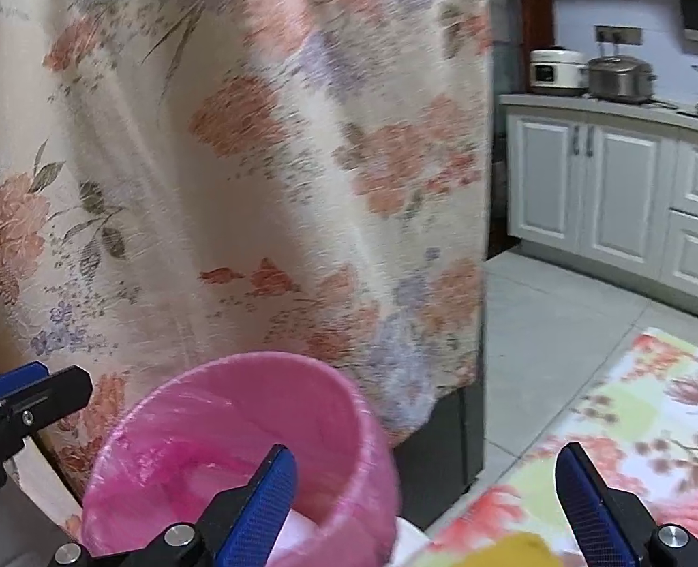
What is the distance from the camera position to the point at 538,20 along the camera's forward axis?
173.2 cm

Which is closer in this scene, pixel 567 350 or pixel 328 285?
pixel 328 285

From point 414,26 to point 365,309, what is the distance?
0.34 m

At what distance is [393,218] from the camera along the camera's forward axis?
1.617ft

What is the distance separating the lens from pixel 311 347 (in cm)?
43.8

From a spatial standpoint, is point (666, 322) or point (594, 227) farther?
point (594, 227)

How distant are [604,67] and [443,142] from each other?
1.41 m

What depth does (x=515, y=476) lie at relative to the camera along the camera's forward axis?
28.5 centimetres

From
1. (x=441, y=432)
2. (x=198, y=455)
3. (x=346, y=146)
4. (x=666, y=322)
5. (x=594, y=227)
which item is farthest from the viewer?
(x=594, y=227)

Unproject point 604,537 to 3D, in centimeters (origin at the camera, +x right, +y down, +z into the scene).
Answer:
(5.2, 5.3, 6.4)

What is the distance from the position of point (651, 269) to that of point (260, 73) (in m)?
1.65

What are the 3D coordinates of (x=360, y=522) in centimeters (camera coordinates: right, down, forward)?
(0.3, 13.7, 21.5)

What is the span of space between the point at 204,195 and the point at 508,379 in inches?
44.61

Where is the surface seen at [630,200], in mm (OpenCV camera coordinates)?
(1067, -366, 1351)

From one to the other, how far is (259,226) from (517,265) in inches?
68.62

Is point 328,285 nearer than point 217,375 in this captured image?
No

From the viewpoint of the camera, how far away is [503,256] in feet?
6.54

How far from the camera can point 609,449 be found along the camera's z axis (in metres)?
0.28

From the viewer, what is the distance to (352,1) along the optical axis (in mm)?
371

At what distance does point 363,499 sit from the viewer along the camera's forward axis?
0.727 ft

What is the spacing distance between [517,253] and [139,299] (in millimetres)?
1944

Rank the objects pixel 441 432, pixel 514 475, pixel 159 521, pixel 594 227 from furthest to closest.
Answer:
pixel 594 227, pixel 441 432, pixel 159 521, pixel 514 475

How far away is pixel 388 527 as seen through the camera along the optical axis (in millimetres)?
262
